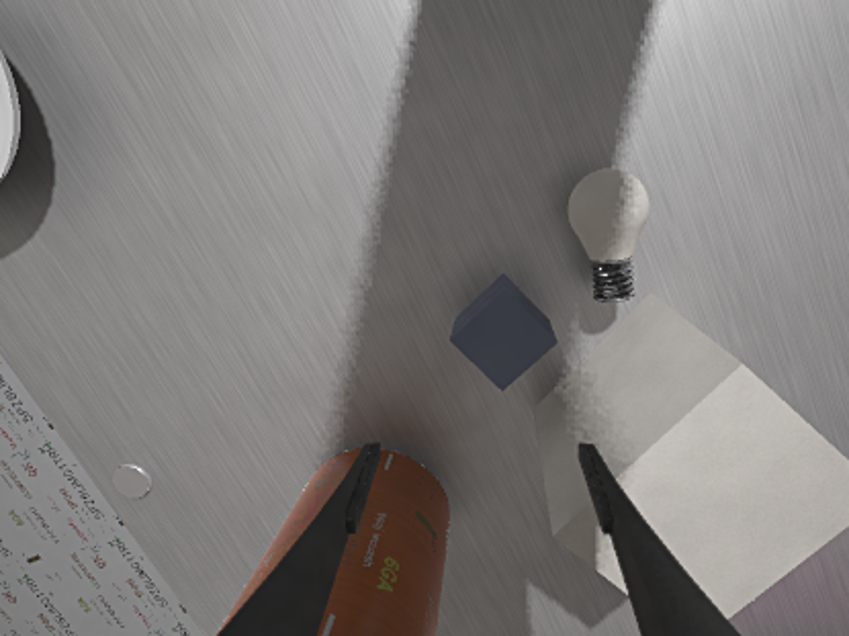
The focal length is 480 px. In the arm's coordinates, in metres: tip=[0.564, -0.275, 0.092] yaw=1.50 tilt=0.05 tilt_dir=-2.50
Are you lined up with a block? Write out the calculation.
Block: at (502, 332)
Going straight down, the gripper lands at: (484, 362)
Error right in the picture ≈ 0.007 m
Error up in the picture ≈ 0.026 m
Picture right, in the arm's axes = (cos(yaw), sin(yaw)) = (cos(1.50), sin(1.50)) = (0.071, 0.997)
Picture up, in the arm's axes = (-sin(yaw), cos(yaw)) = (-0.997, 0.071)
Move = error right × picture right + error up × picture up = 0.007 × (0.071, 0.997) + 0.026 × (-0.997, 0.071) = (-0.025, 0.009) m
Goal = tip + move = (0.564, -0.275) + (-0.025, 0.009) = (0.539, -0.266) m
Distance to move = √((-0.025)² + 0.009²) = 0.027 m
Lined up (within 0.02 m)? 0.027 ≥ 0.02, so no
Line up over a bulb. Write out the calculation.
Bulb: at (610, 228)
Going straight down, the gripper lands at: (484, 362)
Error right in the picture ≈ 0.046 m
Error up in the picture ≈ 0.066 m
Picture right, in the arm's axes = (cos(yaw), sin(yaw)) = (cos(1.50), sin(1.50)) = (0.071, 0.997)
Picture up, in the arm's axes = (-sin(yaw), cos(yaw)) = (-0.997, 0.071)
Move = error right × picture right + error up × picture up = 0.046 × (0.071, 0.997) + 0.066 × (-0.997, 0.071) = (-0.063, 0.051) m
Goal = tip + move = (0.564, -0.275) + (-0.063, 0.051) = (0.501, -0.224) m
Distance to move = √((-0.063)² + 0.051²) = 0.081 m
Lined up before moving (within 0.02 m)? 0.081 ≥ 0.02, so no
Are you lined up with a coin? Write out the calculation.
Coin: at (131, 481)
Going straight down, the gripper lands at: (484, 362)
Error right in the picture ≈ -0.177 m
Error up in the picture ≈ -0.066 m
Picture right, in the arm's axes = (cos(yaw), sin(yaw)) = (cos(1.50), sin(1.50)) = (0.071, 0.997)
Picture up, in the arm's axes = (-sin(yaw), cos(yaw)) = (-0.997, 0.071)
Move = error right × picture right + error up × picture up = -0.177 × (0.071, 0.997) + (-0.066) × (-0.997, 0.071) = (0.053, -0.181) m
Goal = tip + move = (0.564, -0.275) + (0.053, -0.181) = (0.617, -0.456) m
Distance to move = √(0.053² + (-0.181)²) = 0.189 m
Lined up (within 0.02 m)? 0.189 ≥ 0.02, so no
